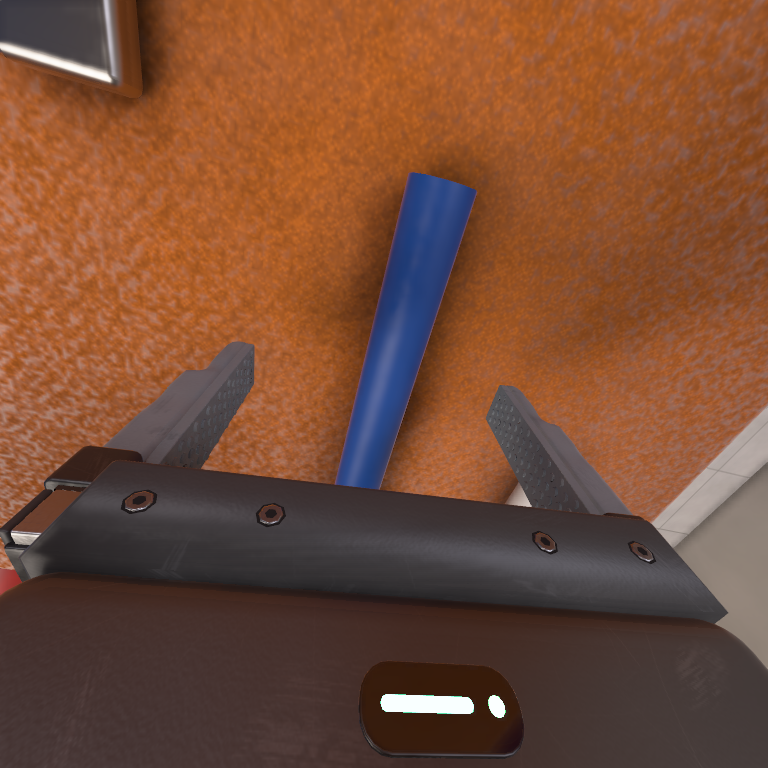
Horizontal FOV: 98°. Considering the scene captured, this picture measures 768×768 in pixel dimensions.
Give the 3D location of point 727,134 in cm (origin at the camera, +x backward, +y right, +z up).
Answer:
(-13.6, 14.0, 10.2)

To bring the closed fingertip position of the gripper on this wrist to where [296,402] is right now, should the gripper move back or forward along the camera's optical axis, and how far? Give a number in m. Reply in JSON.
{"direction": "forward", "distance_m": 0.040}

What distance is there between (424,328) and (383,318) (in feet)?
0.061

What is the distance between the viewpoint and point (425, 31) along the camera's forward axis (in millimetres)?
119

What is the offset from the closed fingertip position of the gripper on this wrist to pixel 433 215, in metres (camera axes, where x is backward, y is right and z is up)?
(0.030, 0.021, 0.062)

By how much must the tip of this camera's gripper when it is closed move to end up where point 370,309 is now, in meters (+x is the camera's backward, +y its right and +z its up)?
(-0.015, -0.004, 0.038)

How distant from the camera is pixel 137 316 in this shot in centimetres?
16.7

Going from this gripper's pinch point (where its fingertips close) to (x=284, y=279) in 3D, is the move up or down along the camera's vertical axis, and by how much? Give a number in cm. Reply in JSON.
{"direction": "up", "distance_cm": 5.0}

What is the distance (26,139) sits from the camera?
0.431 ft

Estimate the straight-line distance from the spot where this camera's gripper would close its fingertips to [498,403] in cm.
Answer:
5.6

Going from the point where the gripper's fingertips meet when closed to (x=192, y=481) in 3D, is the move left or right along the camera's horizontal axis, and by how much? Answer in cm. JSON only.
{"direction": "left", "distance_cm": 3.2}

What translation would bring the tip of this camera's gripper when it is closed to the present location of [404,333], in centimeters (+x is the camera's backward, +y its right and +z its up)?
(0.8, 1.1, 2.2)

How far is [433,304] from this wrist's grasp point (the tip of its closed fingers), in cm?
4.3

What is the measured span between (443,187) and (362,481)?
146 mm

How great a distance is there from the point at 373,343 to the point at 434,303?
3.3 centimetres

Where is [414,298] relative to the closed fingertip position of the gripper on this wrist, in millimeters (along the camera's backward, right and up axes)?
(15, 15, 35)

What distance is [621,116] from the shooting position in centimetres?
13.2

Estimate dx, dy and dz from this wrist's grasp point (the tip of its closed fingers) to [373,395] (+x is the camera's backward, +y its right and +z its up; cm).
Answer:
(-0.9, -0.3, -0.6)

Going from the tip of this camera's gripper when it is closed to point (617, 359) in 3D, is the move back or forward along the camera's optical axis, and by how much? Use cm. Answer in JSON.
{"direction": "forward", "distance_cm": 3.1}

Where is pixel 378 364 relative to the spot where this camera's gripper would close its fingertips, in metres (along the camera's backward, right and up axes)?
(-0.001, 0.000, 0.009)
